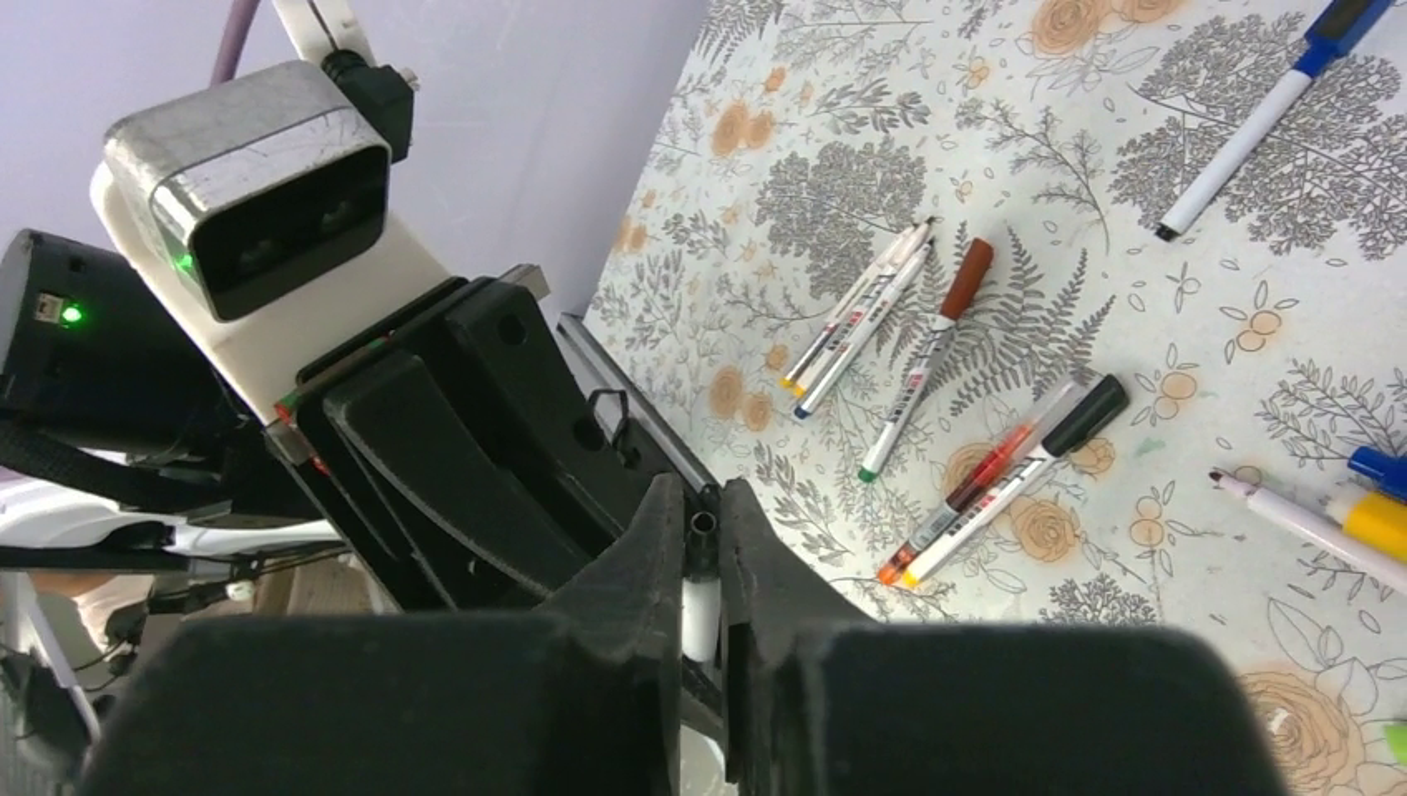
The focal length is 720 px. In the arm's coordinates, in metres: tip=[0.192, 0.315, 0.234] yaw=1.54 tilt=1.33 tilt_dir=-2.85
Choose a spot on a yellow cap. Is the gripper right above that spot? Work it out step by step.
Yellow cap: at (1374, 523)
Where the gripper would land: (1170, 552)
Error right in the picture ~ 0.065 m
Error up in the picture ~ 0.004 m
Picture right, in the arm's axes = (cos(yaw), sin(yaw)) = (cos(1.54), sin(1.54)) = (0.031, 1.000)
Picture up, in the arm's axes = (-sin(yaw), cos(yaw)) = (-1.000, 0.031)
Move = error right * picture right + error up * picture up = 0.065 * (0.031, 1.000) + 0.004 * (-1.000, 0.031) = (-0.002, 0.065) m
Goal = tip + move = (0.192, 0.315) + (-0.002, 0.065) = (0.190, 0.380) m
Distance to move = sqrt((-0.002)**2 + 0.065**2) = 0.065 m
Lined up (within 0.02 m)? 0.065 >= 0.02, so no
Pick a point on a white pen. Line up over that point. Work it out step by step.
White pen: at (969, 277)
Where the gripper would land: (1170, 552)
Error right in the picture ~ -0.064 m
Error up in the picture ~ 0.141 m
Picture right, in the arm's axes = (cos(yaw), sin(yaw)) = (cos(1.54), sin(1.54)) = (0.031, 1.000)
Picture up, in the arm's axes = (-sin(yaw), cos(yaw)) = (-1.000, 0.031)
Move = error right * picture right + error up * picture up = -0.064 * (0.031, 1.000) + 0.141 * (-1.000, 0.031) = (-0.143, -0.060) m
Goal = tip + move = (0.192, 0.315) + (-0.143, -0.060) = (0.049, 0.255) m
Distance to move = sqrt((-0.143)**2 + (-0.060)**2) = 0.155 m
Lined up already (within 0.02 m)? 0.155 >= 0.02, so no
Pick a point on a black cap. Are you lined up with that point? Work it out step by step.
Black cap: at (1105, 402)
Where the gripper would land: (1170, 552)
Error right in the picture ~ -0.010 m
Error up in the picture ~ 0.063 m
Picture right, in the arm's axes = (cos(yaw), sin(yaw)) = (cos(1.54), sin(1.54)) = (0.031, 1.000)
Picture up, in the arm's axes = (-sin(yaw), cos(yaw)) = (-1.000, 0.031)
Move = error right * picture right + error up * picture up = -0.010 * (0.031, 1.000) + 0.063 * (-1.000, 0.031) = (-0.063, -0.008) m
Goal = tip + move = (0.192, 0.315) + (-0.063, -0.008) = (0.129, 0.307) m
Distance to move = sqrt((-0.063)**2 + (-0.008)**2) = 0.064 m
Lined up (within 0.02 m)? 0.064 >= 0.02, so no
